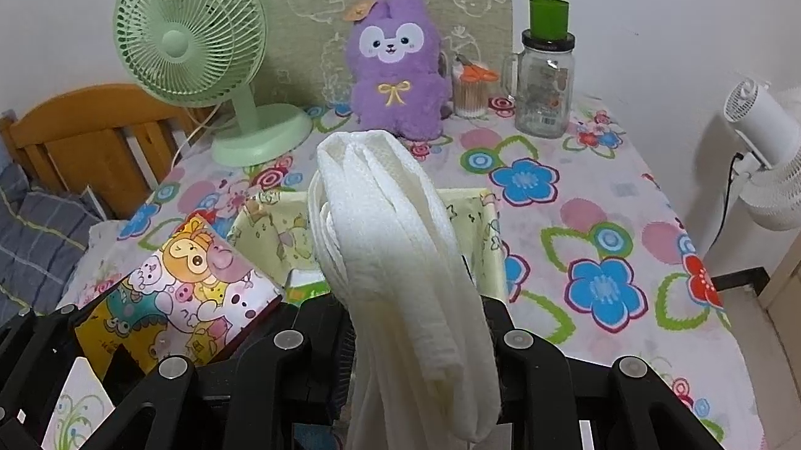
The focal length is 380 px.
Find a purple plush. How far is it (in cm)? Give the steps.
Location: (402, 92)
Edge pixels: (352, 72), (437, 63)
Span in pixels = sqrt((437 - 352)**2 + (72 - 63)**2) = 85 px
Real span ~ 11.9 cm
Distance = focal length * real span / span in pixels = 380 * 11.9 / 85 = 53.2 cm
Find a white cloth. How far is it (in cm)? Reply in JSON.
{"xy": [426, 393], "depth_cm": 6.2}
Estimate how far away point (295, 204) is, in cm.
29.7
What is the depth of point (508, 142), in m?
0.50
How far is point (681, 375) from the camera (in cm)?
20.8
